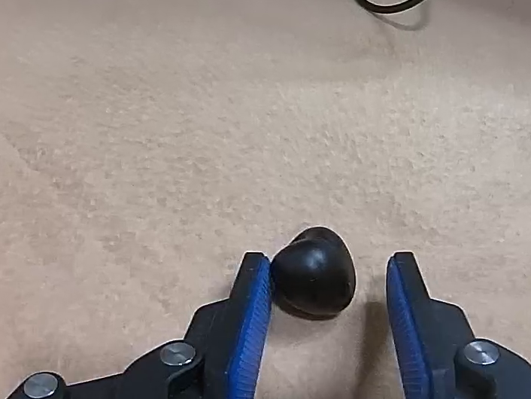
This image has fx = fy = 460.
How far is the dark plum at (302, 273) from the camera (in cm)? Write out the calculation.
Real size ~ 2.2 cm
Endpoints: (271, 273), (355, 273)
Apparent size = 355 - 271 = 84 px
Depth = focal length * real size / apparent size = 460 * 2.2 / 84 = 12.0 cm
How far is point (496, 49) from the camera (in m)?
0.207
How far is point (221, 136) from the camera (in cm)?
15.0
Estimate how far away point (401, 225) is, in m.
0.144
